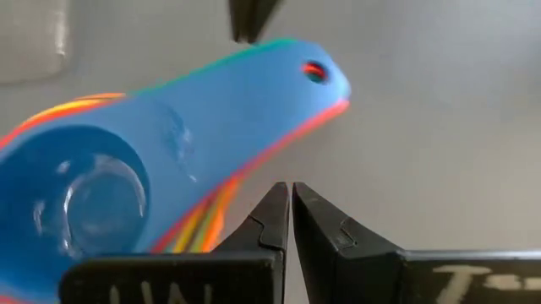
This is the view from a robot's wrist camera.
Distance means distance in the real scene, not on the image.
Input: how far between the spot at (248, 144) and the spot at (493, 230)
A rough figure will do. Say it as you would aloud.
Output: Fifteen centimetres.
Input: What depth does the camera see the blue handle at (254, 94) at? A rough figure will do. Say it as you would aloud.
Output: Nine centimetres.
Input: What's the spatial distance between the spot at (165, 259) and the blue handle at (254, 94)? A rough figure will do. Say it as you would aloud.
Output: Six centimetres.
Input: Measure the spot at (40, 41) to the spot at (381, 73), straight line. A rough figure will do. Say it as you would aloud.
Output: Twenty-one centimetres.
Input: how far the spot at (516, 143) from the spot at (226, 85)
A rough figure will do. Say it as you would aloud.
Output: Seventeen centimetres.
